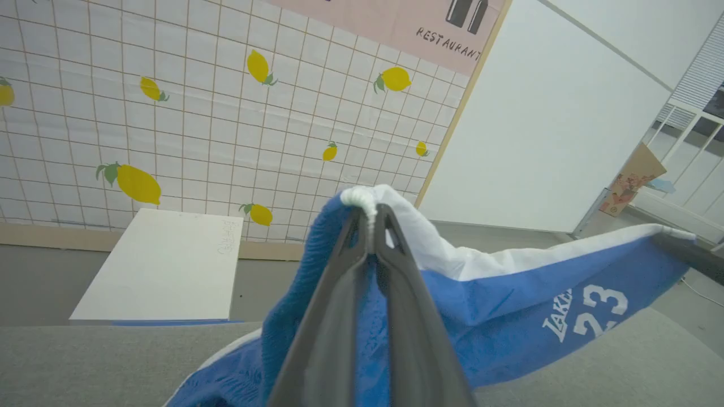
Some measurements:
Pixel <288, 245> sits 76.1 centimetres from the camera.
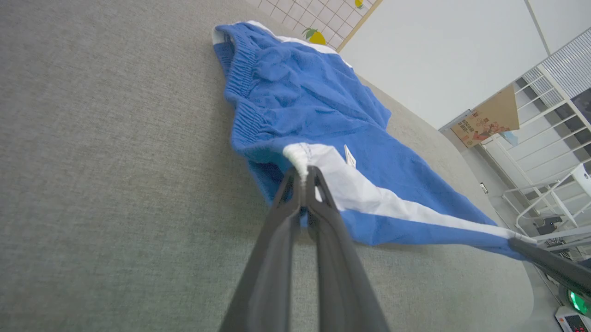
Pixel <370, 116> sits 33.1 centimetres from the camera.
